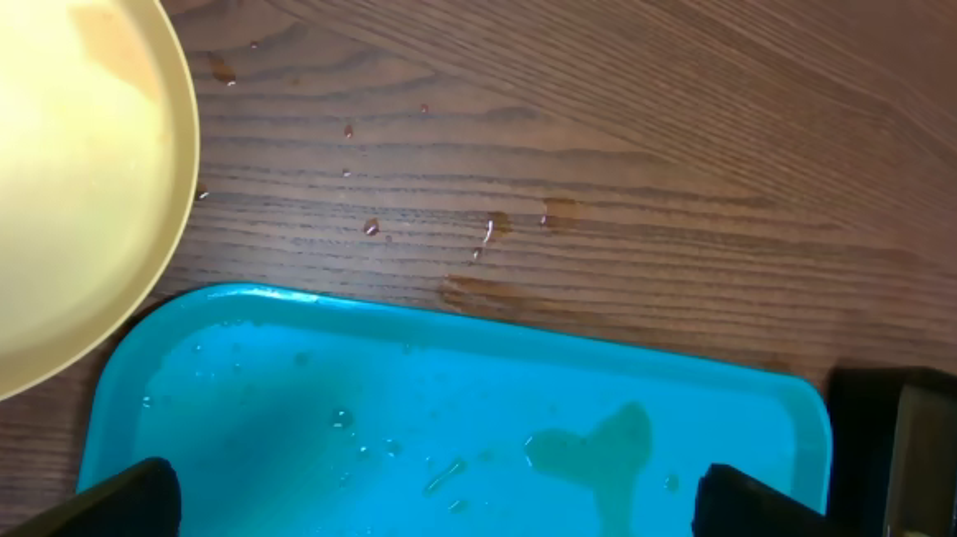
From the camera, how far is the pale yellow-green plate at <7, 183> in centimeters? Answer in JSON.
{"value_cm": 17.9}
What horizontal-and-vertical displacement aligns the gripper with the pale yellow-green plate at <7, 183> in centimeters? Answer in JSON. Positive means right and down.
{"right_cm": -14.5, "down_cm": -2.8}
